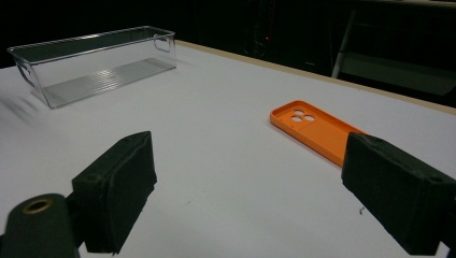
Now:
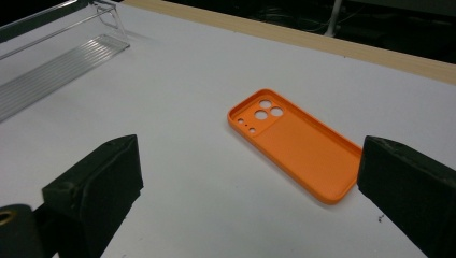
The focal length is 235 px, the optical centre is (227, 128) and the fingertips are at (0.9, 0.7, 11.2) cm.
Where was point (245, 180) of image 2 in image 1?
[290, 158]
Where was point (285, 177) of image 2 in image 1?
[324, 160]
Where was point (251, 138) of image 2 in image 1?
[293, 130]
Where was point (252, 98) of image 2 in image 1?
[289, 105]
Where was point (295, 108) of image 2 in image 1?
[326, 114]
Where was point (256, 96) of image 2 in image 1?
[292, 105]
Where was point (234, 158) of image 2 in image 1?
[278, 144]
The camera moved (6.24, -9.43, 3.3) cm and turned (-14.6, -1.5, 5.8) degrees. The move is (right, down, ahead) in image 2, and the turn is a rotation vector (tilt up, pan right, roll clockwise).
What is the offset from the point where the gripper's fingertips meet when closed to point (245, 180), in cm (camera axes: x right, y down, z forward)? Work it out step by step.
In image 1: (290, 158)
Lens distortion: small
Without the rotation = (290, 158) rotated by (14.6, 1.5, -5.8) degrees = (297, 91)
Shift in y = 91 − 180 = -89 px
Pixels from centre = 91 − 128 = -37 px
Depth = (focal length × move down − pixels from centre × move ahead) / shift = (235 × (-9.43) − (-37) × 3.3) / (-89) = (-2216.05 − (-122.1)) / (-89) = -2093.95 / (-89) = 23.5 cm
Right of the camera = (x − centre x) × depth / focal length = (245 − 227) × 23.5 / 235 = 1.8 cm
Down from the camera = (y − centre y) × depth / focal length = (180 − 128) × 23.5 / 235 = 5.2 cm
Offset = (right, down, depth) − fingertips = (1.8, 5.2, 23.5) − (0.9, 0.7, 11.2) = (0.9, 4.5, 12.3) cm
Is that point where the fingertips would close? no
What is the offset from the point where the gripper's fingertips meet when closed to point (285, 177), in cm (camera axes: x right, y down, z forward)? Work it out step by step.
In image 1: (324, 160)
Lens distortion: small
Without the rotation = (324, 160) rotated by (14.6, 1.5, -5.8) degrees = (331, 89)
Shift in y = 89 − 177 = -88 px
Pixels from centre = 89 − 128 = -39 px
Depth = (focal length × move down − pixels from centre × move ahead) / shift = (235 × (-9.43) − (-39) × 3.3) / (-88) = (-2216.05 − (-128.7)) / (-88) = -2087.35 / (-88) = 23.7 cm
Right of the camera = (x − centre x) × depth / focal length = (285 − 227) × 23.7 / 235 = 5.8 cm
Down from the camera = (y − centre y) × depth / focal length = (177 − 128) × 23.7 / 235 = 4.9 cm
Offset = (right, down, depth) − fingertips = (5.8, 4.9, 23.7) − (0.9, 0.7, 11.2) = (4.9, 4.2, 12.5) cm
Is that point where the fingertips would close? no
